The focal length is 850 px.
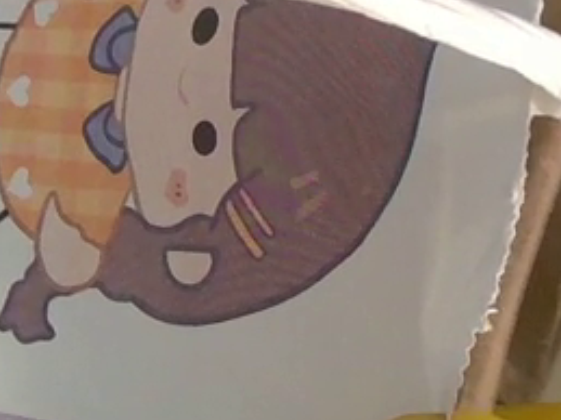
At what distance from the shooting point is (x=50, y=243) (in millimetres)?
127

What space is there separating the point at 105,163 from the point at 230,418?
0.039m

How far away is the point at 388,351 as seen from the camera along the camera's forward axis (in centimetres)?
10.3

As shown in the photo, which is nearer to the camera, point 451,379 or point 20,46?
point 451,379

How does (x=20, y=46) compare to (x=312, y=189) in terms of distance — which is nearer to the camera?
(x=312, y=189)

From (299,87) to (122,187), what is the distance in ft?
0.094

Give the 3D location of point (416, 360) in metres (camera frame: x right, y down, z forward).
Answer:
(0.016, 0.018, 0.101)

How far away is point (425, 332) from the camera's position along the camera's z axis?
10.1 centimetres

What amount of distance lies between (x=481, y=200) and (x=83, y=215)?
57mm

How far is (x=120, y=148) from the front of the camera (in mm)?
123

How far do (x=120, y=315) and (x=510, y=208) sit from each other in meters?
0.055

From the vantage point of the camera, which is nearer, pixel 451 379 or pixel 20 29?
pixel 451 379

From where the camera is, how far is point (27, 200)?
12.9cm

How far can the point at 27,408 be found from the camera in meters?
0.126

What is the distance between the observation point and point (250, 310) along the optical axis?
11.1 centimetres

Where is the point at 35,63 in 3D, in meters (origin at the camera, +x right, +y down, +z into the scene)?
(-0.035, -0.022, 0.131)

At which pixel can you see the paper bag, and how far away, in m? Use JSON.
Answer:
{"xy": [157, 187], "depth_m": 0.120}

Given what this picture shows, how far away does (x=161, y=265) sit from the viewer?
0.387 ft
